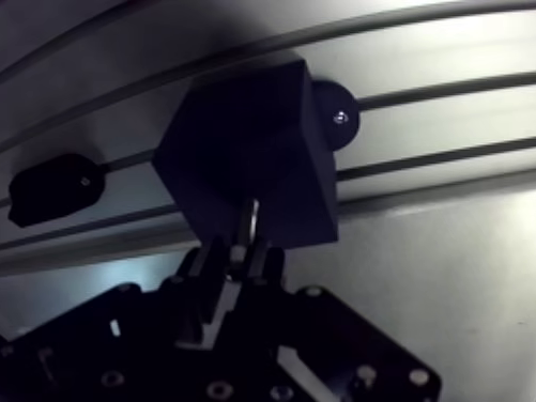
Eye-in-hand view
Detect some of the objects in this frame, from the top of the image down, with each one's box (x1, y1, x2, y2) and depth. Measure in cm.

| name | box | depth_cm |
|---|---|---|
| black plastic object | [152, 61, 357, 248] | 17.3 |
| black round object | [312, 81, 359, 152] | 22.9 |
| black plastic object | [9, 154, 105, 228] | 26.6 |

